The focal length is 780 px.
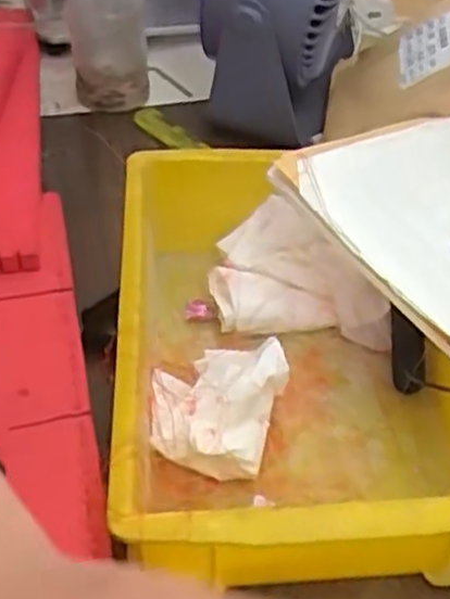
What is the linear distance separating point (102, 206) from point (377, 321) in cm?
22.3

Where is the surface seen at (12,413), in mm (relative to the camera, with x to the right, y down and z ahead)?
(-103, 56, 386)

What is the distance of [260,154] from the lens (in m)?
0.46

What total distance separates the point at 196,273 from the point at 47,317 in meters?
0.10

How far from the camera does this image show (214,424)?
0.37 m

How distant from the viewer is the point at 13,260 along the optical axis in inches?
17.95

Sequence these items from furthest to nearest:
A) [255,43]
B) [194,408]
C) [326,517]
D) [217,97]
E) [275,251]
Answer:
[217,97], [255,43], [275,251], [194,408], [326,517]

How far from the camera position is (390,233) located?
38.4 centimetres

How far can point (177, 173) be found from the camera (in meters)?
0.45

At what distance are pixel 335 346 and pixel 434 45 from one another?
245mm

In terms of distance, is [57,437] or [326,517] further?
[57,437]

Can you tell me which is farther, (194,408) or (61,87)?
(61,87)

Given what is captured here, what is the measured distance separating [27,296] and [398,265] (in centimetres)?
21.0

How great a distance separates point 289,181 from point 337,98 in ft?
0.75

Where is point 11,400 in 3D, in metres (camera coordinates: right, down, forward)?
(-0.105, 0.050, 0.392)

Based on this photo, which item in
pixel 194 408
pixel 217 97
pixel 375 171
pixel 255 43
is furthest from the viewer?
pixel 217 97

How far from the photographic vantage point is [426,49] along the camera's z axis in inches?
21.20

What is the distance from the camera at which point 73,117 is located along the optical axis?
61.7 centimetres

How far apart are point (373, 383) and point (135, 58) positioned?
31.7 cm

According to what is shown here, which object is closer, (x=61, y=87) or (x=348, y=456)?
(x=348, y=456)

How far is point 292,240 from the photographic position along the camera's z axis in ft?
1.48

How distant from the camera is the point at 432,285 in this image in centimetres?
37.3

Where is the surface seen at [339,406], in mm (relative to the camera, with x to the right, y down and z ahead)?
(62, 57, 414)
